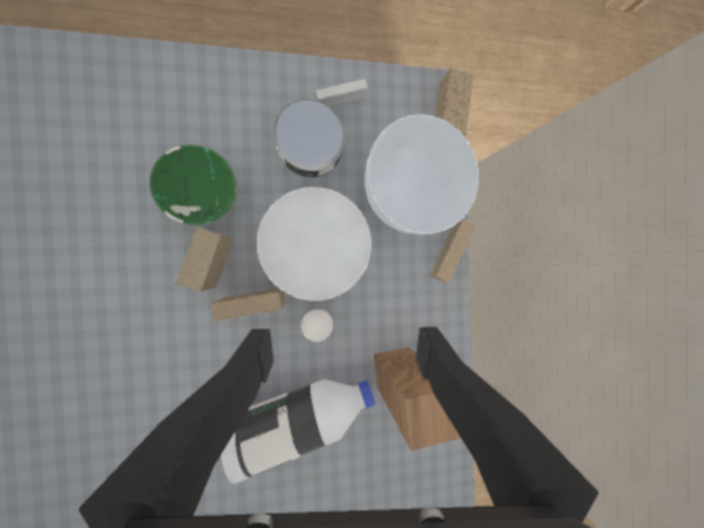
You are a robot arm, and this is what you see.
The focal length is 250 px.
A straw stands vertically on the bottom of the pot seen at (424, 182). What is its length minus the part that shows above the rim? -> 5.9 cm
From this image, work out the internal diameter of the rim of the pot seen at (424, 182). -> 13.5 cm
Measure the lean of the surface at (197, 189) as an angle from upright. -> 90 deg
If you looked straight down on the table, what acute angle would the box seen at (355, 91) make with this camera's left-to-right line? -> 19 deg
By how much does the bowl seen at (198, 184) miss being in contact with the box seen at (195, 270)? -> 0.6 cm
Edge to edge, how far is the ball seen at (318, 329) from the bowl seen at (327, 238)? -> 1.5 cm
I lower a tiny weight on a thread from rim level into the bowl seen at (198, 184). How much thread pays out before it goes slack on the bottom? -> 2.2 cm
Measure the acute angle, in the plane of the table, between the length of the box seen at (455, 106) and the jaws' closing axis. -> 82 deg
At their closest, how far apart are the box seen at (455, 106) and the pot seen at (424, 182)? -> 2.0 cm
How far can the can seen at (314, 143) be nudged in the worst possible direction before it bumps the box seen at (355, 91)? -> 0.8 cm
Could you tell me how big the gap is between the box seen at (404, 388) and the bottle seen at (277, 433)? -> 1.4 cm
